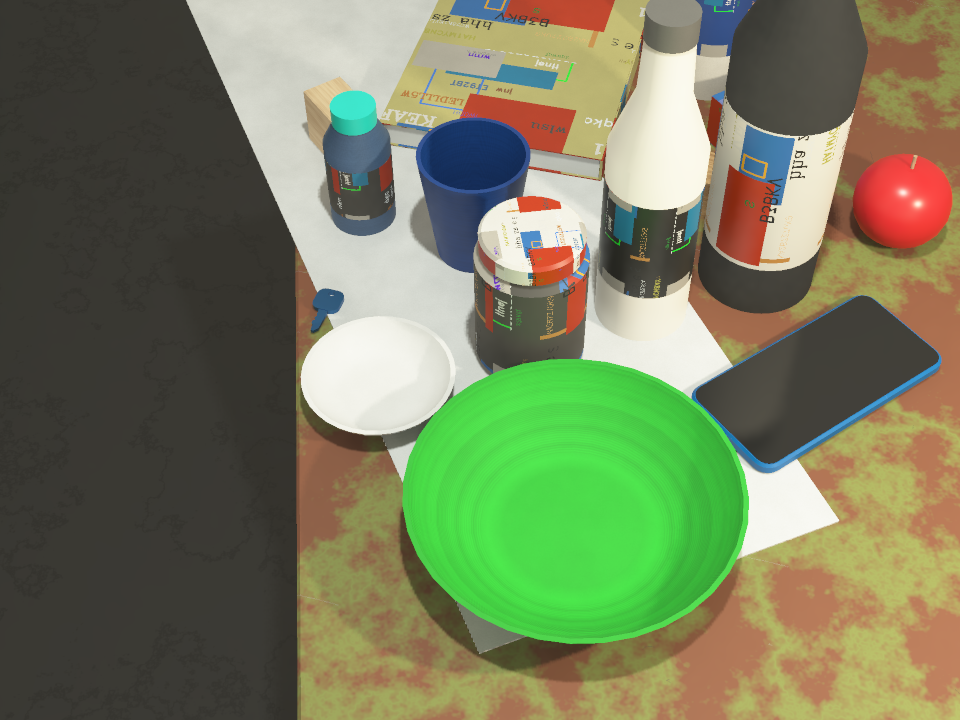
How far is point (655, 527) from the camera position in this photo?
785mm

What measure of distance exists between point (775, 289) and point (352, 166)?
0.938ft

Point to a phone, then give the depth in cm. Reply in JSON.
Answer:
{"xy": [816, 382], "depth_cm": 84.9}

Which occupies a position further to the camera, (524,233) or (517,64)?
(517,64)

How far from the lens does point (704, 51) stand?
3.312 ft

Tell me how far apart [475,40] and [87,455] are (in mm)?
895

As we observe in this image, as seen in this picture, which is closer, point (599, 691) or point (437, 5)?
point (599, 691)

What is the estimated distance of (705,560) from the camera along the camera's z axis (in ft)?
2.462

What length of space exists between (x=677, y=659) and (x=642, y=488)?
4.27 inches

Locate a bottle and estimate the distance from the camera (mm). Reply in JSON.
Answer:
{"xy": [359, 166], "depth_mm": 901}

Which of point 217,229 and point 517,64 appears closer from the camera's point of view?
point 517,64

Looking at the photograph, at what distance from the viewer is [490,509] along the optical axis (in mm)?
795

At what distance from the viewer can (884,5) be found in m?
1.119

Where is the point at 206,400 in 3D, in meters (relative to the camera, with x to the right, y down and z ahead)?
(-0.353, 0.052, 1.771)

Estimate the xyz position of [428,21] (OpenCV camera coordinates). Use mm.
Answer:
(-40, -265, 1076)

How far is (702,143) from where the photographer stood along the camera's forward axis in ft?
2.563

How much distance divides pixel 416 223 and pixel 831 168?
290 millimetres

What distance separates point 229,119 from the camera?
213.7 cm

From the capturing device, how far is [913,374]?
852 mm
